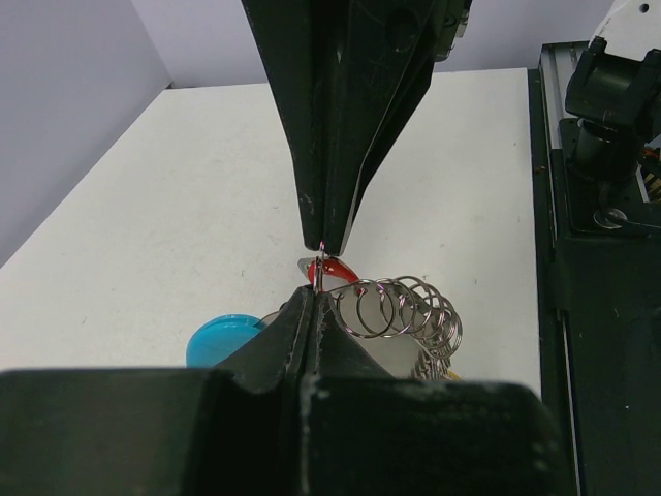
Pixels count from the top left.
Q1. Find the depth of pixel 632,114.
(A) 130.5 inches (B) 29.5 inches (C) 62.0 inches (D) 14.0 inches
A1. (D) 14.0 inches

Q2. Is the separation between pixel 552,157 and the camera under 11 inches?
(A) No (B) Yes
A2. (A) No

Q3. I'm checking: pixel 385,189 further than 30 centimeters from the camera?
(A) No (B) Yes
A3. (B) Yes

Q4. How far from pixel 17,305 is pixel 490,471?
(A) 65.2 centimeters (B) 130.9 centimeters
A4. (A) 65.2 centimeters

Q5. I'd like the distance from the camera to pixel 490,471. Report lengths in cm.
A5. 2.9 centimeters

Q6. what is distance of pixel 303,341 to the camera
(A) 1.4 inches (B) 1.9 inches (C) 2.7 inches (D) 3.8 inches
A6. (D) 3.8 inches

